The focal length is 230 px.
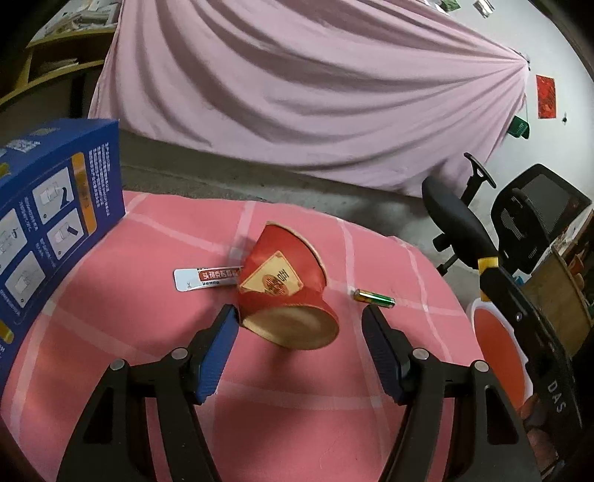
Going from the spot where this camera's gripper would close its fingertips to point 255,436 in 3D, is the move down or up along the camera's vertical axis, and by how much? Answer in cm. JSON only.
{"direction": "down", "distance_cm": 8.2}

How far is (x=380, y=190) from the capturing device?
1.08 meters

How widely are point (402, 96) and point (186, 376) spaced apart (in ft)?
3.34

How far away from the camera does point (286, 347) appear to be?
15.7cm

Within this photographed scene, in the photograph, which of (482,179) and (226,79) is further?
(482,179)

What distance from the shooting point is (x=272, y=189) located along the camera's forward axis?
1073 mm

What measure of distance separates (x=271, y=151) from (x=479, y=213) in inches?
54.27

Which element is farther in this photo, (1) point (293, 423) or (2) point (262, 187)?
(2) point (262, 187)

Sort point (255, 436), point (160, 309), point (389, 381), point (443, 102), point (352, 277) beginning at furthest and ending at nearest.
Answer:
1. point (443, 102)
2. point (352, 277)
3. point (160, 309)
4. point (255, 436)
5. point (389, 381)

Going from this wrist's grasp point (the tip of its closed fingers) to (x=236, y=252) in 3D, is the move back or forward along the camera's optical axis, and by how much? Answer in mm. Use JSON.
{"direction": "forward", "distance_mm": 73}

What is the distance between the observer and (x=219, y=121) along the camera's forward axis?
73.0cm

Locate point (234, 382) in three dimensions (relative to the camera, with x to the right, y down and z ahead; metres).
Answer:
(-0.042, 0.087, 0.129)

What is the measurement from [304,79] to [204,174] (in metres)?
0.63

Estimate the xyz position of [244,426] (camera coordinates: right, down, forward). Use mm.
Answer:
(-33, 111, 109)

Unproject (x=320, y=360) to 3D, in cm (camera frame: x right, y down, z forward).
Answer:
(1.8, 8.7, 16.6)

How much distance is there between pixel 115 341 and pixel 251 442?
0.361ft

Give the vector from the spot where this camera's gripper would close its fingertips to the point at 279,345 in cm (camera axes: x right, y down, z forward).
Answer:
(-1.3, 3.4, 2.5)

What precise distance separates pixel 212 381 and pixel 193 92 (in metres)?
0.91

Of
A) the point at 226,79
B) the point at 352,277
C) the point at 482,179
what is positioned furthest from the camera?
the point at 482,179

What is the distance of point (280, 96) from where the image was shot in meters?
0.69

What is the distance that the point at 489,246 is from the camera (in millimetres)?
588

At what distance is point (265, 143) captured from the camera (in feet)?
2.69

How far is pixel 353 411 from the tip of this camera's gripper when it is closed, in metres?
0.10

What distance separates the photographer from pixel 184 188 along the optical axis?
97.4 centimetres

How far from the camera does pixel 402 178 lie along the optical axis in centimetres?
95.8

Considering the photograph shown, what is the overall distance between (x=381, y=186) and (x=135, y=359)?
3.538 feet

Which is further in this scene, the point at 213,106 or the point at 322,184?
the point at 322,184
